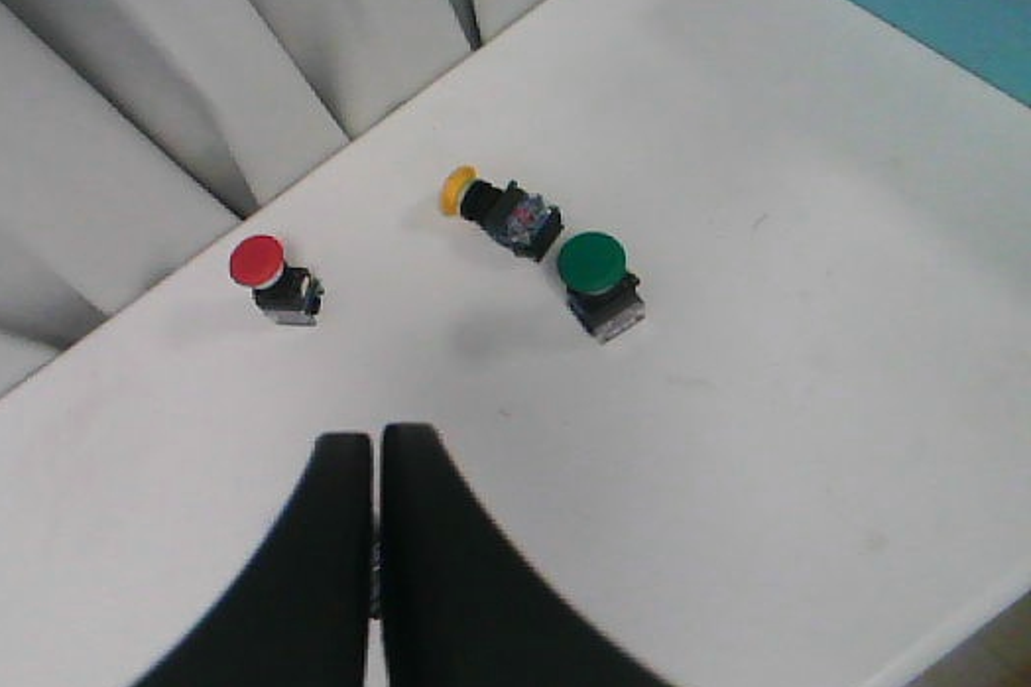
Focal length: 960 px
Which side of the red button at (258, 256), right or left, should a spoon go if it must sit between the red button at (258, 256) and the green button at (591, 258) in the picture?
right
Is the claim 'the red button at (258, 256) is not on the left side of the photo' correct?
no
